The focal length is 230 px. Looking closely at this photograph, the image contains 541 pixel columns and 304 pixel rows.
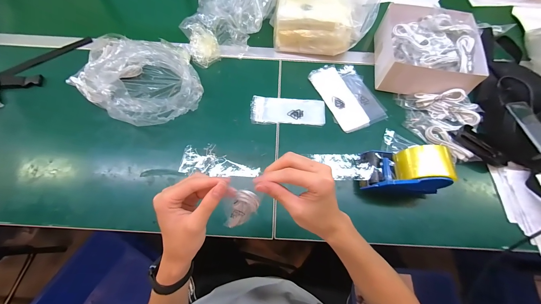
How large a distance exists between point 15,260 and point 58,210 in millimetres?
1048

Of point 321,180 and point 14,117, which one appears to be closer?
point 321,180

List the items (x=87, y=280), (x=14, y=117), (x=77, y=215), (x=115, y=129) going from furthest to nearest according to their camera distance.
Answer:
(x=87, y=280) > (x=14, y=117) > (x=115, y=129) > (x=77, y=215)

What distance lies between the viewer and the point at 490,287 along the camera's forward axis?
95.8 centimetres

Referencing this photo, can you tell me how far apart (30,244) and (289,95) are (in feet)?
4.551

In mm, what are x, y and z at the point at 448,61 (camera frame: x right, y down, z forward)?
(428, -218, 557)

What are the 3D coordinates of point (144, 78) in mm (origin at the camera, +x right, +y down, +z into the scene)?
(-318, -187, 585)

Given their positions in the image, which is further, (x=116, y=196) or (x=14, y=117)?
(x=14, y=117)

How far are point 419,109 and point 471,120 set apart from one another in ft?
0.332

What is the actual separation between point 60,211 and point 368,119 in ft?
2.190

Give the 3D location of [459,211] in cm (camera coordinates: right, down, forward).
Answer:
(38.2, 12.0, 46.8)

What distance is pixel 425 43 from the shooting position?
543 millimetres

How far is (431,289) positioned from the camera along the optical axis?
1017mm

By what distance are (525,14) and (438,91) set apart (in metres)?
0.497

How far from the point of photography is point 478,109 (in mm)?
519

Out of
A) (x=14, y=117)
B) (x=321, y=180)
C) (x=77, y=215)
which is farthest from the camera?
(x=14, y=117)

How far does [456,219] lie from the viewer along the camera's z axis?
1.511ft

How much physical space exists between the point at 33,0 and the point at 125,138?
153.2cm

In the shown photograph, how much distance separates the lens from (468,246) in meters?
0.433

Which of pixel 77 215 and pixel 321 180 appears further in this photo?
pixel 77 215

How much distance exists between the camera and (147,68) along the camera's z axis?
0.598 meters

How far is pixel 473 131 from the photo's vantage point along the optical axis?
0.510 metres

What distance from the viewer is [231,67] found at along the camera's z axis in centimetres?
60.3
